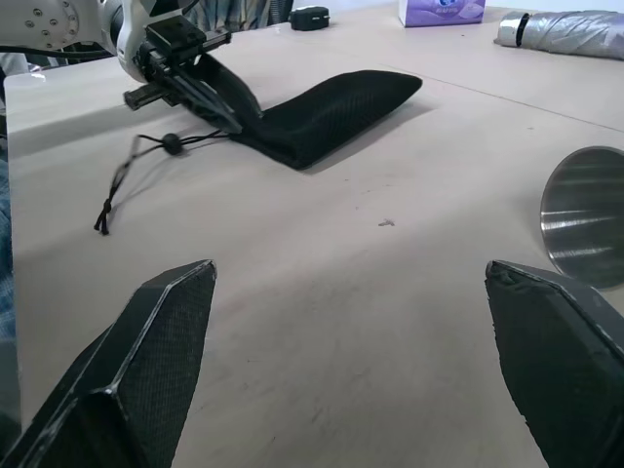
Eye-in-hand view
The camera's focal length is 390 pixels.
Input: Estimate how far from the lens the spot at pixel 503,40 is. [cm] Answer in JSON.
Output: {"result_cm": 47.1}
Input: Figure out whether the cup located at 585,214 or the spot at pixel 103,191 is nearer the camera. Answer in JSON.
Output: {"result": "cup located at 585,214"}
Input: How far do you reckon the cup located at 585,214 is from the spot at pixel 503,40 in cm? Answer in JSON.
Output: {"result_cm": 39.1}
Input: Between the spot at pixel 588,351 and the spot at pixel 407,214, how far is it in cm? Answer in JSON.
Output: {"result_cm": 15.4}
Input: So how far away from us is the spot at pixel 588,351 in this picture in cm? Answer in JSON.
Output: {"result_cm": 6.3}
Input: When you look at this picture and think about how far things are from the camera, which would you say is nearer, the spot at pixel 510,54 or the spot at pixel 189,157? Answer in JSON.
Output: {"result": "spot at pixel 189,157"}
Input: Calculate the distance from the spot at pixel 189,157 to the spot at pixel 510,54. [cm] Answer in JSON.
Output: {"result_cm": 39.7}
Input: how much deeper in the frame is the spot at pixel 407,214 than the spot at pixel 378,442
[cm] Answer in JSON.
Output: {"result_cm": 9.4}
